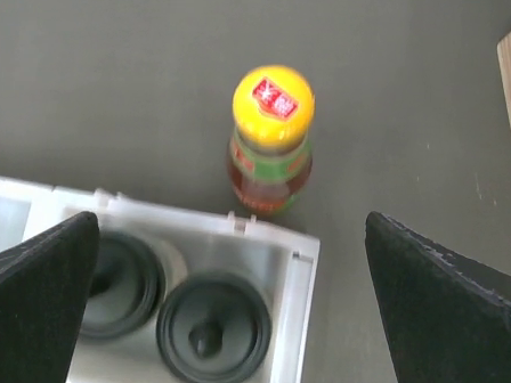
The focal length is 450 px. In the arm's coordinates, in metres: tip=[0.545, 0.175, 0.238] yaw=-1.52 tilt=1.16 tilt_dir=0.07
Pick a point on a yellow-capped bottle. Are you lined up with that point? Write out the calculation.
Yellow-capped bottle: pixel (269, 155)
Where the gripper would land if it went straight down: (247, 263)
Gap right in the picture ≈ 0.014 m
Gap up in the picture ≈ 0.036 m
Picture right, in the arm's axes = (cos(yaw), sin(yaw)) = (cos(-1.52), sin(-1.52)) = (0.051, -0.999)
Picture up, in the arm's axes = (-sin(yaw), cos(yaw)) = (0.999, 0.051)
Move = gap right × picture right + gap up × picture up = 0.014 × (0.051, -0.999) + 0.036 × (0.999, 0.051) = (0.037, -0.012) m
New position = tip + move = (0.545, 0.175) + (0.037, -0.012) = (0.582, 0.163) m
Length of the move = √(0.037² + (-0.012)²) = 0.039 m
Lined up (within 0.02 m)? 0.039 ≥ 0.02, so no
